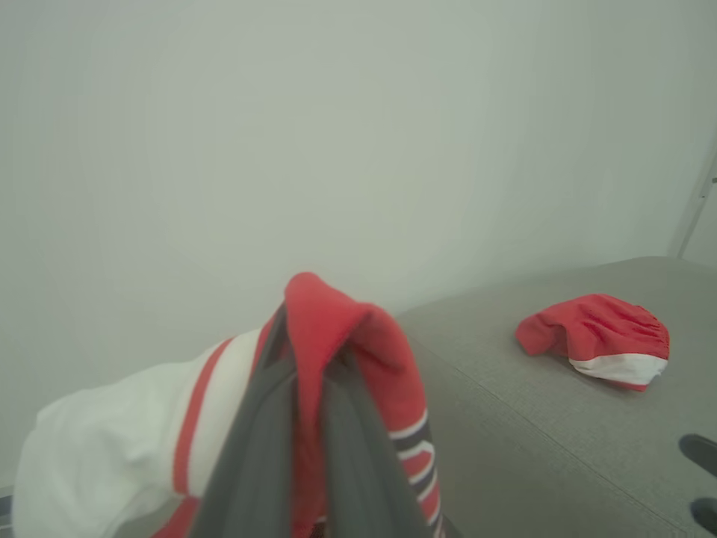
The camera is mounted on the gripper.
How far off is the red garment at (603,339) from the point at (28,341)? No need to be exact. Answer in a sentence. Answer: The estimated distance from the red garment at (603,339) to the point at (28,341) is 820 mm.
From this vantage point, how far off is the red garment at (603,339)? No need to be exact. Answer in a sentence. Answer: From the viewpoint of this photo, the red garment at (603,339) is 503 mm away.
How far from the camera would you say the point at (712,252) is? No need to be exact. Answer in a sentence. Answer: From the viewpoint of this photo, the point at (712,252) is 1312 mm away.
How far back from the lens is the point at (704,33)? No need to be exact. Tell me briefly. Answer: The point at (704,33) sits 1089 mm from the camera.
Estimate how far from the lens the point at (155,237) is. No need to be exact. Tell me briefly. Answer: The camera depth at the point at (155,237) is 544 mm.
depth of the point at (196,205)
No need to be exact. Answer in a sentence. Answer: The z-distance from the camera to the point at (196,205) is 562 mm.
In the actual world, the point at (437,57) is how far from the point at (704,33)? No need to be exact. Answer in a sentence. Answer: A string stretched from the point at (437,57) to the point at (704,33) would measure 961 mm.
